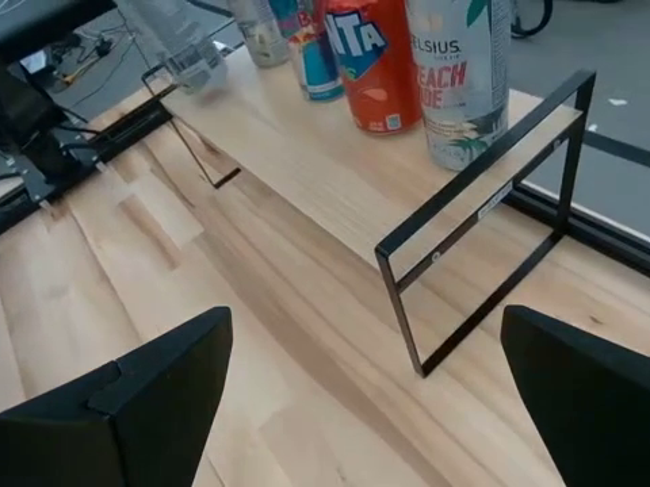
Query: Which one's further back, the spot at pixel (6, 288) or the spot at pixel (164, 37)?
Result: spot at pixel (6, 288)
Query: How far from the camera would you say the spot at pixel (198, 299) is? I need it in mm. Number only.
Result: 507
Query: Tell me how far into the scene the spot at pixel (493, 58) sits, measured from the camera. I need it in mm. Number only.
Result: 249
Query: What depth would a depth sensor at the camera report for the spot at pixel (6, 140)? I need it in mm. Number only.
Result: 660
